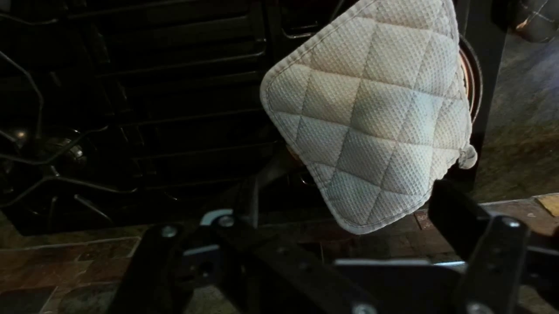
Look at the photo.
Which is the more distant of point [414, 77] and point [488, 138]? point [488, 138]
Point [109, 235] is how far from point [488, 138] (centimeters)? Leave out the unit. 65.4
Work out how much farther point [109, 235] lies from the camera than point [307, 127] does. [centimeters] Leave out the unit. 25.2
